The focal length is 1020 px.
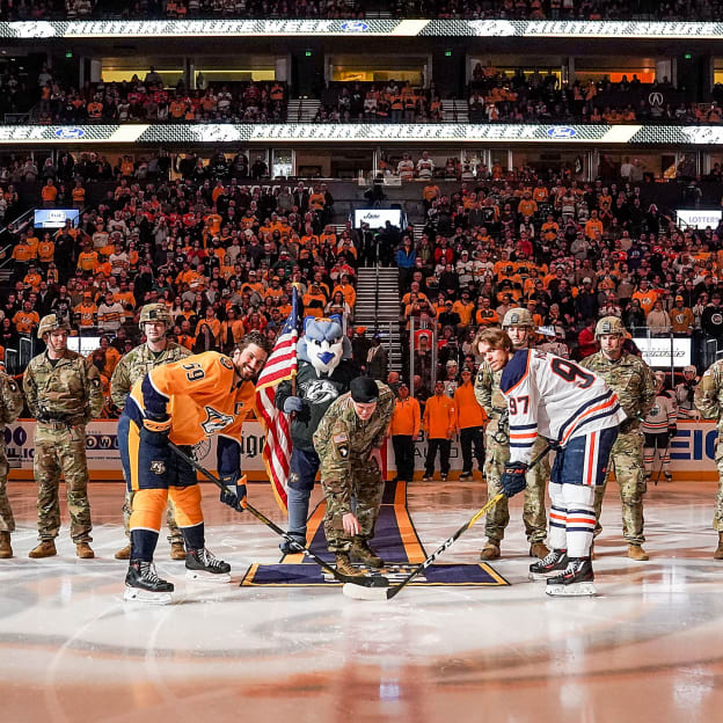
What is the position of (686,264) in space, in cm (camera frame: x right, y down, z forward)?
(786, -234, 2473)

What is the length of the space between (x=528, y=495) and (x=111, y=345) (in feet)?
39.1

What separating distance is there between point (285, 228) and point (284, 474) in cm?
1717

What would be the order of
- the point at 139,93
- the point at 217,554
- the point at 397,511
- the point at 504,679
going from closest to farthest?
the point at 504,679, the point at 217,554, the point at 397,511, the point at 139,93

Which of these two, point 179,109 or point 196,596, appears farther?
point 179,109

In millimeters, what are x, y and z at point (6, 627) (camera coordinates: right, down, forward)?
(-2351, 1760, 6770)

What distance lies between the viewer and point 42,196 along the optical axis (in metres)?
31.3

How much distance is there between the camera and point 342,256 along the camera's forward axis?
24.3m

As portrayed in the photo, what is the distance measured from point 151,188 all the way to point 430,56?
49.2 feet

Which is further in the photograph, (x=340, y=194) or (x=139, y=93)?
(x=139, y=93)

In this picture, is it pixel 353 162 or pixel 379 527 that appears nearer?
pixel 379 527

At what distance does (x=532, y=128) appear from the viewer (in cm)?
3597

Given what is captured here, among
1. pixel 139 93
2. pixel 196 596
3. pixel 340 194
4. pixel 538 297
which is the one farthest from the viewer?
pixel 139 93

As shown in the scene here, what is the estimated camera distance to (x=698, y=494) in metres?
15.5

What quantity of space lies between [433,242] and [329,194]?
16.8 feet

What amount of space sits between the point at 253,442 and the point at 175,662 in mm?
11551

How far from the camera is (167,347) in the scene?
938cm

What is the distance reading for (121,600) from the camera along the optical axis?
24.8 feet

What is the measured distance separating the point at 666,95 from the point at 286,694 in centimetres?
3618

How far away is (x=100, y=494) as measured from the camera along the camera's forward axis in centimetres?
1557

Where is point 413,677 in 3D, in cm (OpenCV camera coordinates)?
(28, 171, 555)

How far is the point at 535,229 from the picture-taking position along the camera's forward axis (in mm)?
27953

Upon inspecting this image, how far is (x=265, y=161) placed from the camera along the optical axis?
38781 mm
